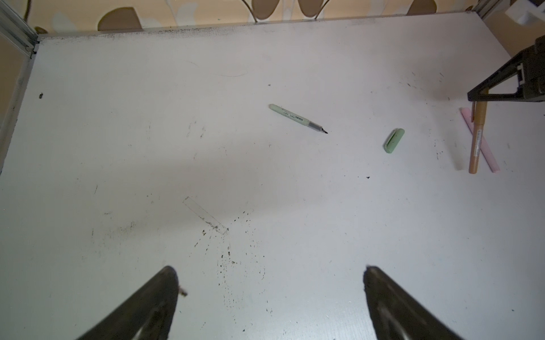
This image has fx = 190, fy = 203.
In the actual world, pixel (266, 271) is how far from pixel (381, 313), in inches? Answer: approx. 8.7 inches
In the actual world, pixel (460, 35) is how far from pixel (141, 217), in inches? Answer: approx. 32.9 inches
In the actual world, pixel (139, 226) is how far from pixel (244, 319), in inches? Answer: approx. 7.9 inches
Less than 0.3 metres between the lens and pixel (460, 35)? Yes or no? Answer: no
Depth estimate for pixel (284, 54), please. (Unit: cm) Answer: approx. 43.2 centimetres
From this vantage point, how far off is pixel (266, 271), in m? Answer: approx. 0.278 metres
